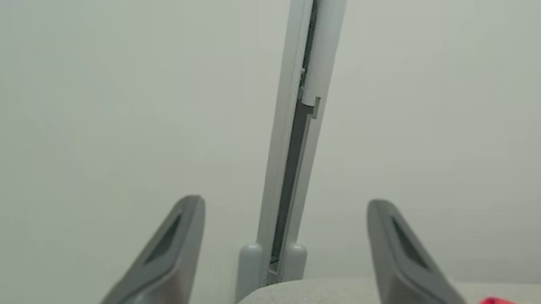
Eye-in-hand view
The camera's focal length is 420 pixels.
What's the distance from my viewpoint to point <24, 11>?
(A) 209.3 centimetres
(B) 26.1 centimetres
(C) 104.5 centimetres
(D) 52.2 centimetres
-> D
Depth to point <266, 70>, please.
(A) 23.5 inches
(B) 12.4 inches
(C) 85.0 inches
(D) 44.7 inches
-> A
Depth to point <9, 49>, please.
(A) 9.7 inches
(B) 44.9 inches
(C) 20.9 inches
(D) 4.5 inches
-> C
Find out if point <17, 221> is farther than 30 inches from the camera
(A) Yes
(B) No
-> B
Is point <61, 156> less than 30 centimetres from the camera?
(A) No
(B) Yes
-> A
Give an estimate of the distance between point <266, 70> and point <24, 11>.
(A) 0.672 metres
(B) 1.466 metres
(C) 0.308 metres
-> C
